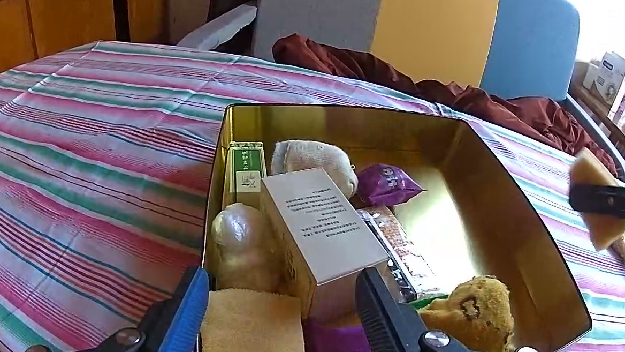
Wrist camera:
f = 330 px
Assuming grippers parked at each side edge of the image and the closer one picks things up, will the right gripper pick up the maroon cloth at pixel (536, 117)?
Yes
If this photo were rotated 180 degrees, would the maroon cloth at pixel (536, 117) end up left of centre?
Yes
